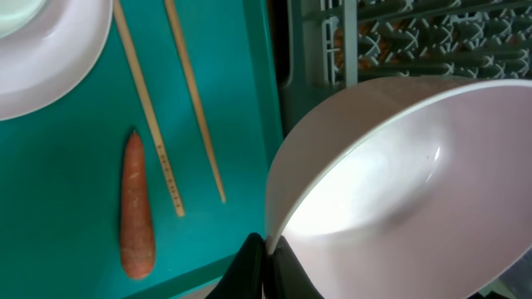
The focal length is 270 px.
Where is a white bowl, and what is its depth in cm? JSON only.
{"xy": [400, 189], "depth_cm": 14.2}
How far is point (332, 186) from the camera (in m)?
0.13
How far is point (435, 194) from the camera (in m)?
0.14
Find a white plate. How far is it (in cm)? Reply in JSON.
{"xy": [51, 52], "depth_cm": 19.0}
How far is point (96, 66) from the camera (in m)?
0.20
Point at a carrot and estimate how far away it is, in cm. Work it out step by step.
Position in the image: (137, 241)
Edge pixels: (137, 134), (137, 278)
Size in the image = 278 - 134 = 144 px
Real size ≈ 12.7 cm
Depth = focal length · real size / size in the image = 270 · 12.7 / 144 = 23.8 cm
